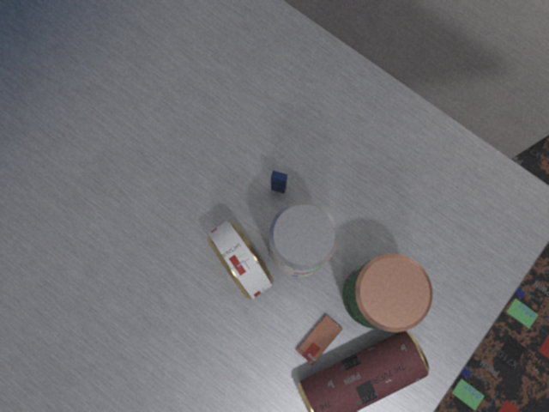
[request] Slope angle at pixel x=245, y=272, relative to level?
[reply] 26°.
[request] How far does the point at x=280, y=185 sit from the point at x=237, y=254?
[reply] 0.104 m.
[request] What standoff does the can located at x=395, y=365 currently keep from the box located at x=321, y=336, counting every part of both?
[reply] 0.012 m.
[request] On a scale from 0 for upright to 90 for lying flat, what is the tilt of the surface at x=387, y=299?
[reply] 90°.
